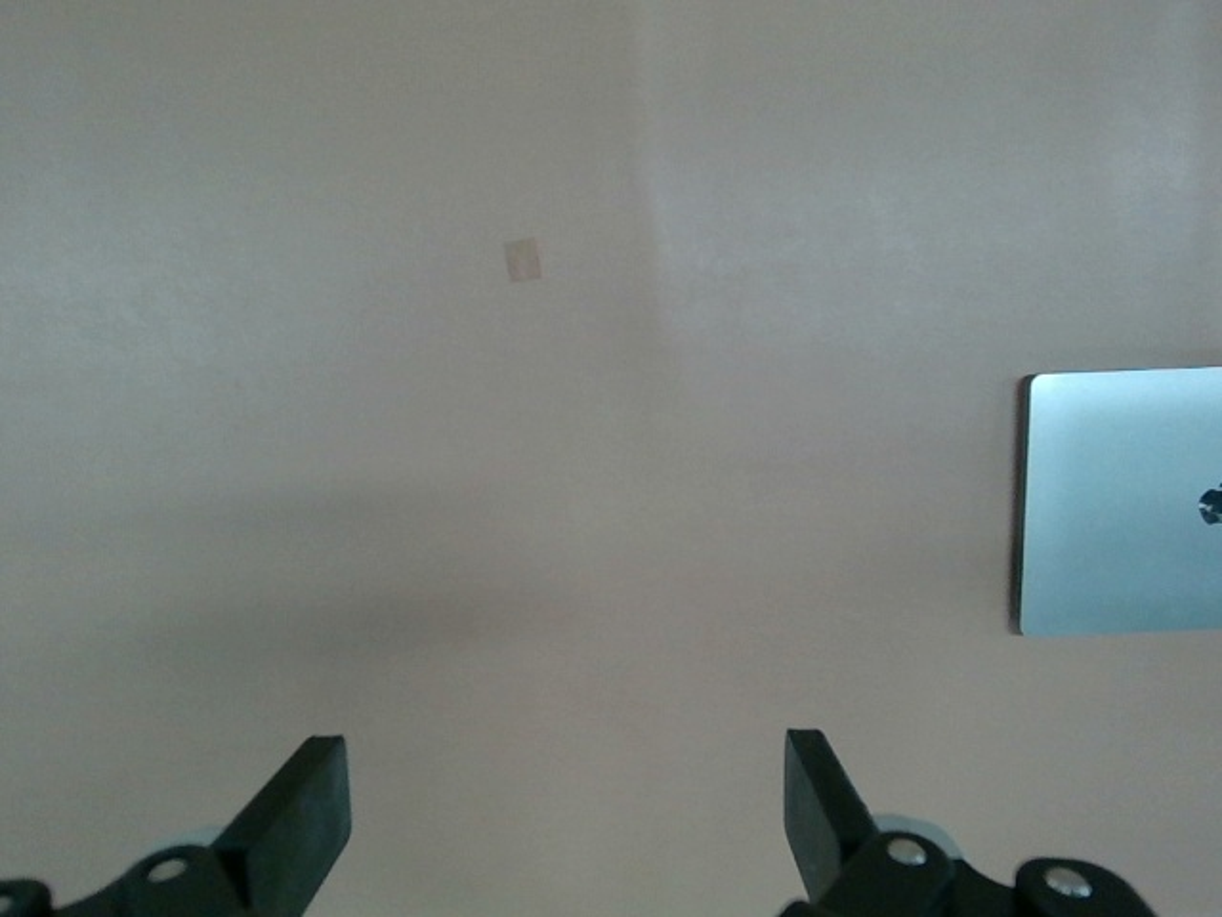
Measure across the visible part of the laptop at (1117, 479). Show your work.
Physical size ≈ 21.0 cm
Endpoints: (1117, 371), (1117, 633)
Size in the image = 633 − 371 = 262 px
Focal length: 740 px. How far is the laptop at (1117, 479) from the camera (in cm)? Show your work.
Distance = focal length × physical size / size in the image = 740 × 21.0 / 262 = 59.3 cm
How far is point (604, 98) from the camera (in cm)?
52.7
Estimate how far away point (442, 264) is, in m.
0.542
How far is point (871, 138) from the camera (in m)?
0.535
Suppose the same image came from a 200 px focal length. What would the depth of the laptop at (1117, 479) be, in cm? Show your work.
Distance = focal length × physical size / size in the image = 200 × 21.0 / 262 = 16.0 cm
